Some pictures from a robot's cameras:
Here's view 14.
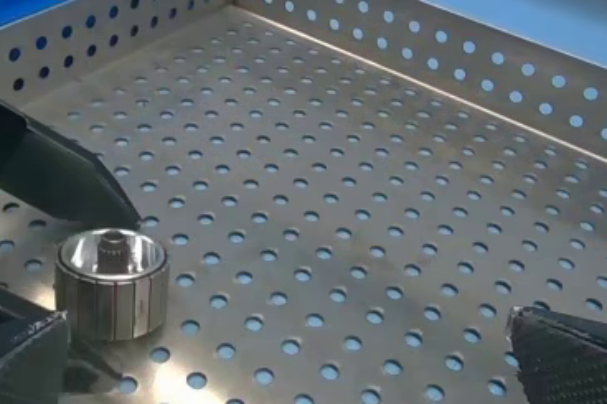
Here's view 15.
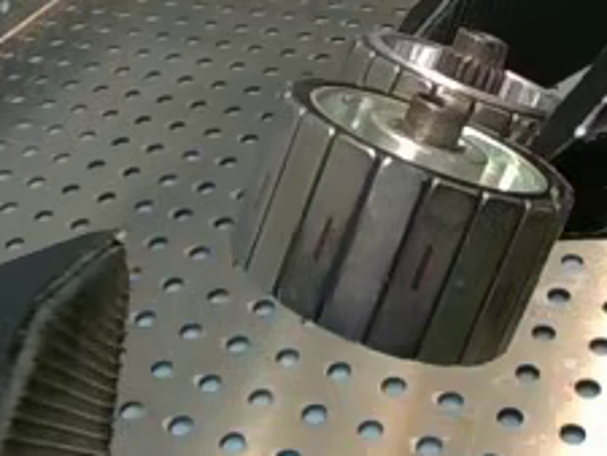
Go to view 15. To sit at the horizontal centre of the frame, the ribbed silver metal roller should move left.
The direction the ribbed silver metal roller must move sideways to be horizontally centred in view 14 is right.
